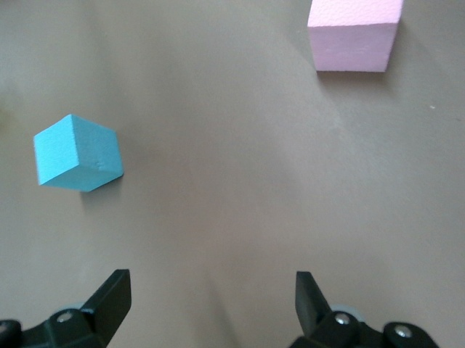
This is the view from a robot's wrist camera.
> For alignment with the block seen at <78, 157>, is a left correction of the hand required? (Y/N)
Y
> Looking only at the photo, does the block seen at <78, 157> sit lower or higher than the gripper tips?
Higher
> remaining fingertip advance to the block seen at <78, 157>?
12.8 centimeters
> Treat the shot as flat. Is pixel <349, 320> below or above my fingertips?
Below
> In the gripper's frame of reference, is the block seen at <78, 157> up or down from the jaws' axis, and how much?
Up by 6.3 centimeters
